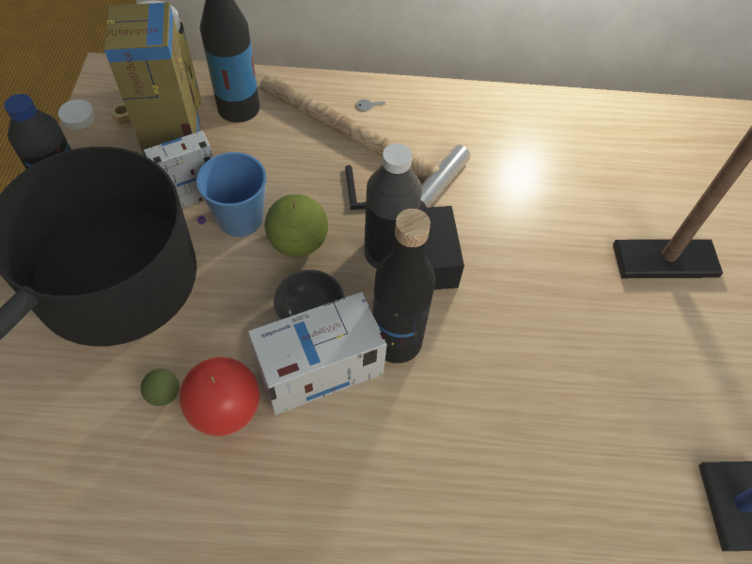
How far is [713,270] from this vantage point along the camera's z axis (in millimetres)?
846

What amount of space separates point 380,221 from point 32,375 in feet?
1.378

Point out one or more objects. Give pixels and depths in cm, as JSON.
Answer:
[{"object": "bottle", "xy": [404, 288], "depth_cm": 65.1}, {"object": "hex key", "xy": [352, 190], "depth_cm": 89.8}]

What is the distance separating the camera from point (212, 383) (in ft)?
2.237

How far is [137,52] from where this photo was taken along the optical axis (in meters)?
0.757

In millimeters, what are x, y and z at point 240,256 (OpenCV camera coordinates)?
(-168, -32, 849)

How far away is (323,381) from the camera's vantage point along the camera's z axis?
72.1cm

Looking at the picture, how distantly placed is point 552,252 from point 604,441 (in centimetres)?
24.6

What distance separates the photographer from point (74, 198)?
0.832 m

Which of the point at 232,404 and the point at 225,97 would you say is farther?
the point at 225,97

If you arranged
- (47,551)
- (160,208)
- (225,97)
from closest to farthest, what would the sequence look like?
(47,551), (160,208), (225,97)

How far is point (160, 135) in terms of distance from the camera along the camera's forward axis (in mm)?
869

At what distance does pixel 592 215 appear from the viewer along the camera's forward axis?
2.959 ft

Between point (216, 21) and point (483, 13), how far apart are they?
1.833 ft

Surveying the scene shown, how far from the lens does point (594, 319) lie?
2.695ft

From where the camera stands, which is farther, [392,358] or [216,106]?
[216,106]

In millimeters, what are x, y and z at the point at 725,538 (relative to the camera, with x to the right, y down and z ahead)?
(347, 254, 682)

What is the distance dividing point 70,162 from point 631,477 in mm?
711
